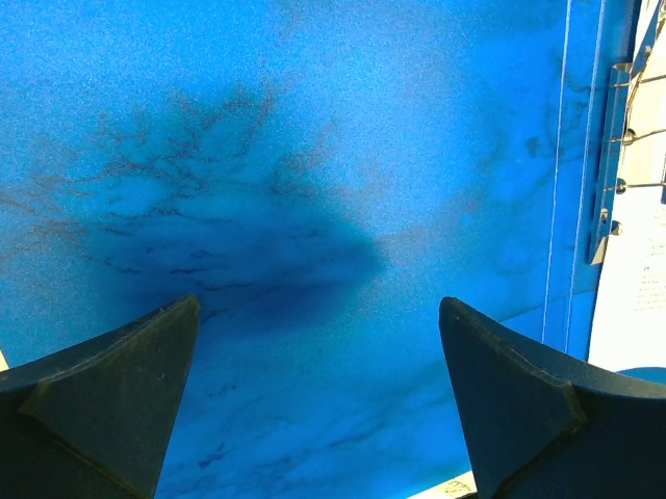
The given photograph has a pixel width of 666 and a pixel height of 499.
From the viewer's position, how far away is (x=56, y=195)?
0.13m

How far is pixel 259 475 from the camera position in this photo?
18.7 centimetres

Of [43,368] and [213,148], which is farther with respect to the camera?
[213,148]

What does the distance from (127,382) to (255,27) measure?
113 mm

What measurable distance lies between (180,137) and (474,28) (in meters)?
0.12

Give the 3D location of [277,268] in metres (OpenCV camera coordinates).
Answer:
(-0.023, 0.006, 0.159)

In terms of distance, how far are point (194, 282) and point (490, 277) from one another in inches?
5.40

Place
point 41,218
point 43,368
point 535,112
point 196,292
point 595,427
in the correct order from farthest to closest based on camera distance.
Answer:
point 535,112, point 196,292, point 41,218, point 43,368, point 595,427

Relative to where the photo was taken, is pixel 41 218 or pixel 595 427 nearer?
pixel 595 427

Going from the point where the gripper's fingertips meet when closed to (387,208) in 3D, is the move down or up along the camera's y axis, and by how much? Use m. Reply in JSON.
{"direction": "up", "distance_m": 0.038}

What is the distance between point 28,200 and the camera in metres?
0.12

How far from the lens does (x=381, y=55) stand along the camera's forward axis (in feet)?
0.49

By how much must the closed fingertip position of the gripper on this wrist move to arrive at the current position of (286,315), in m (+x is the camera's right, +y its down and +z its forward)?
(-0.014, 0.006, 0.018)

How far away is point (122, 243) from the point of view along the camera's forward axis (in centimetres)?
13.7

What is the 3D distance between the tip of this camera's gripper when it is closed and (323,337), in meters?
0.03

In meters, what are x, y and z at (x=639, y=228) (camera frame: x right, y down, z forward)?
(0.166, -0.014, 0.220)

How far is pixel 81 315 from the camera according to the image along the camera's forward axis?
139 millimetres

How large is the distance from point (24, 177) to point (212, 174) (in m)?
0.06

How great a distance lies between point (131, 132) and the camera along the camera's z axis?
128 mm

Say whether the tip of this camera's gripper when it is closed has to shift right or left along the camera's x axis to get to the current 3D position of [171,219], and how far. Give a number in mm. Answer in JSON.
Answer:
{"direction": "left", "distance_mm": 50}

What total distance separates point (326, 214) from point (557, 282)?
13.8 centimetres

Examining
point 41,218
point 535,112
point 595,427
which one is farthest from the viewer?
point 535,112

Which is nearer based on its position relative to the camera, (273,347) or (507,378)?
(507,378)

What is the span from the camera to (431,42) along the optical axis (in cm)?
15.3

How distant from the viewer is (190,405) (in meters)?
0.16

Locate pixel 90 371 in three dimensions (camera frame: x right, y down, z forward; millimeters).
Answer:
(-51, 24, 83)

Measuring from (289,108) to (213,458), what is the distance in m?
0.15
